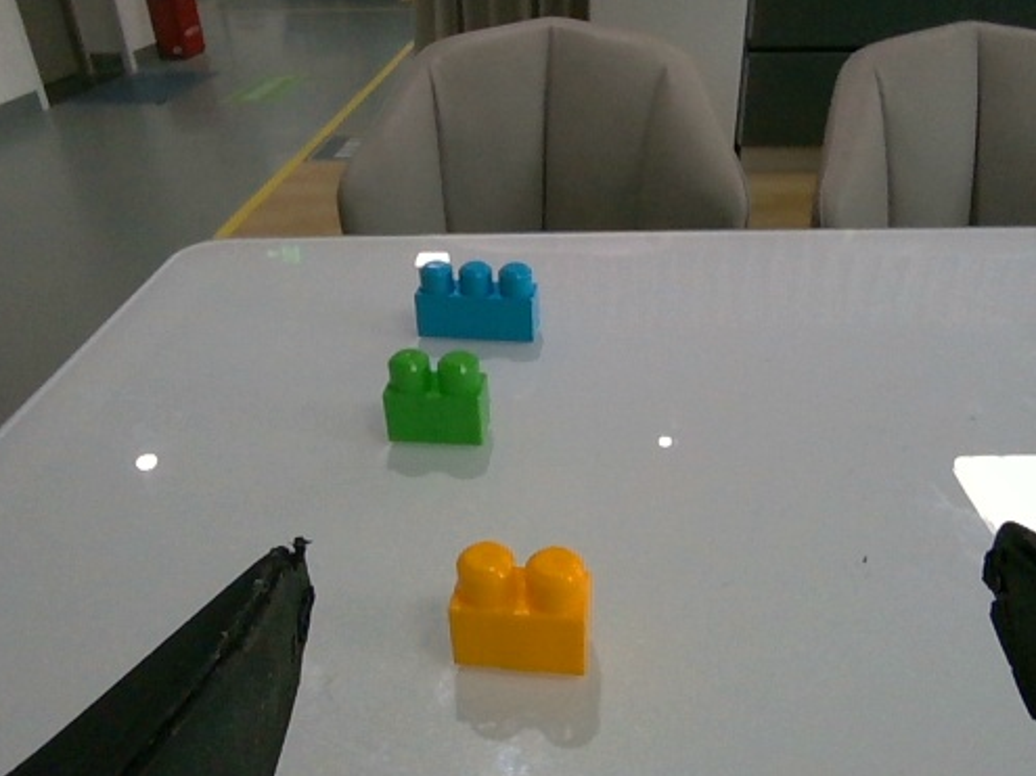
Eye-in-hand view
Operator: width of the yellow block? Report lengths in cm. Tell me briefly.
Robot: The yellow block: about 6.3 cm.
